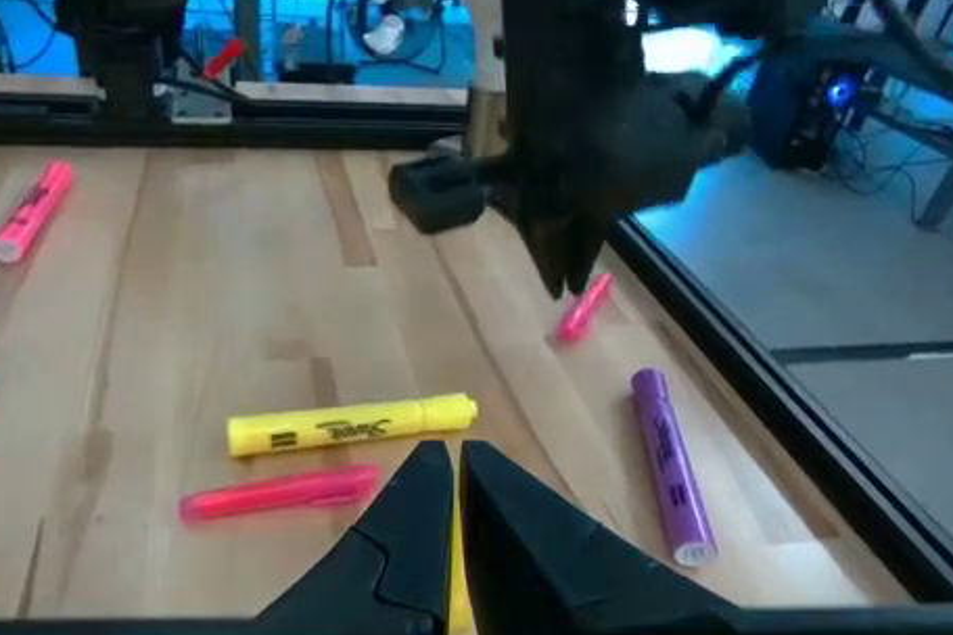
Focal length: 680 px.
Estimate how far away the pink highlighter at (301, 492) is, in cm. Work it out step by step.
Actual size: about 8.5 cm
Edge pixels: (180, 513), (378, 480)
Size in the image = sqrt((378 - 180)^2 + (513 - 480)^2) = 201 px
Distance = focal length * actual size / size in the image = 680 * 8.5 / 201 = 28.8 cm
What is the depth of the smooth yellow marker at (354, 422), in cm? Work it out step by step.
Actual size: about 12.0 cm
Edge pixels: (227, 438), (476, 408)
Size in the image = sqrt((476 - 227)^2 + (438 - 408)^2) = 251 px
Distance = focal length * actual size / size in the image = 680 * 12.0 / 251 = 32.5 cm
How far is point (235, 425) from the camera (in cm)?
30.9
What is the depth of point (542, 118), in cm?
31.8
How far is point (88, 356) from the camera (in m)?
0.360
